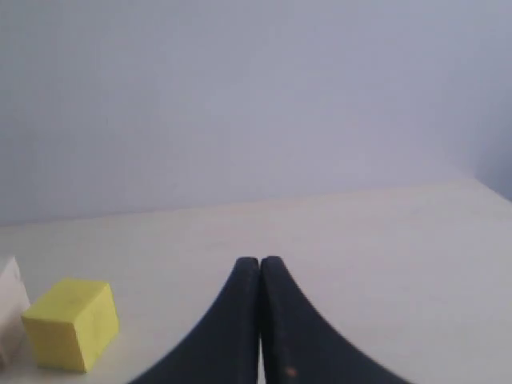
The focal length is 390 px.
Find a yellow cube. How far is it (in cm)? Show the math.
Pixel: (72, 323)
Opposite edges: (58, 283), (89, 368)
Size in pixels = √((89 - 58)² + (368 - 283)²) = 90 px
Real size ≈ 9.3 cm
Depth = focal length · real size / size in pixels = 390 · 9.3 / 90 = 40.3 cm
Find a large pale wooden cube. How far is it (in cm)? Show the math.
Pixel: (13, 294)
Opposite edges: (14, 258), (14, 353)
Size in pixels = 353 - 258 = 95 px
Real size ≈ 10.1 cm
Depth = focal length · real size / size in pixels = 390 · 10.1 / 95 = 41.5 cm
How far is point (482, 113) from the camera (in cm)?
68.7
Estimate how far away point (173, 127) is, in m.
0.67
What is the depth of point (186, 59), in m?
0.62
